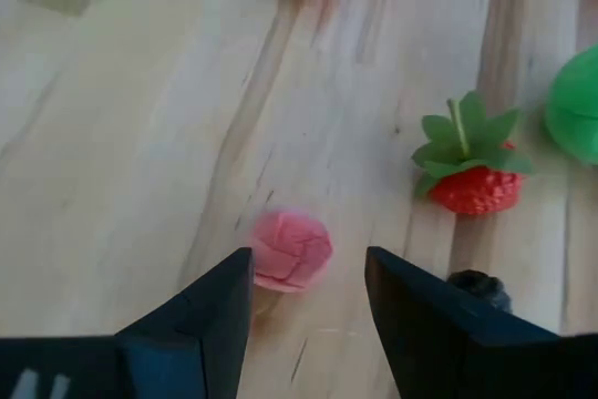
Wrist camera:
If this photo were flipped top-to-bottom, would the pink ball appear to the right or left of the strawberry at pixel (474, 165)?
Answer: Left.
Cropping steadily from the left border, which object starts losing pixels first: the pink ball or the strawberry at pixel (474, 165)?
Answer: The pink ball.
